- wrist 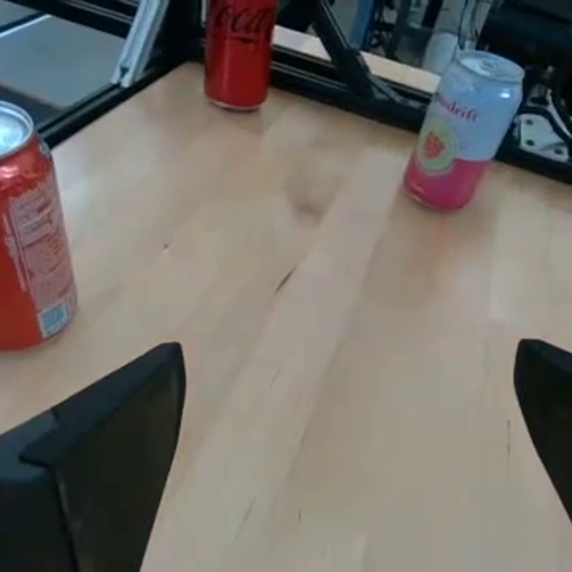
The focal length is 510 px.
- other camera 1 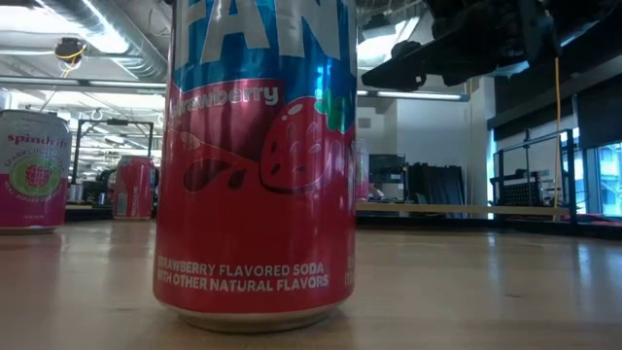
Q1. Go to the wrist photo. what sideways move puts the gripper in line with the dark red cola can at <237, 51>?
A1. The side offset from the fingertips to the dark red cola can at <237, 51> works out to 6.3cm to the left.

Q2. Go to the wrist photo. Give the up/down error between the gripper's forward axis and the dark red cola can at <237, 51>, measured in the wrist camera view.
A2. The up/down move of the end effector in its own frame that lines it up with the dark red cola can at <237, 51> is 9.3cm up.

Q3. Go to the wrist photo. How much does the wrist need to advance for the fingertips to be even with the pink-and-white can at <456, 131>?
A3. The forward offset of the pink-and-white can at <456, 131> from the gripper's fingertips along the tool axis is 32.5cm.

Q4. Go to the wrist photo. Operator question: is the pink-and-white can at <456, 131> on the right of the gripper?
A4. yes

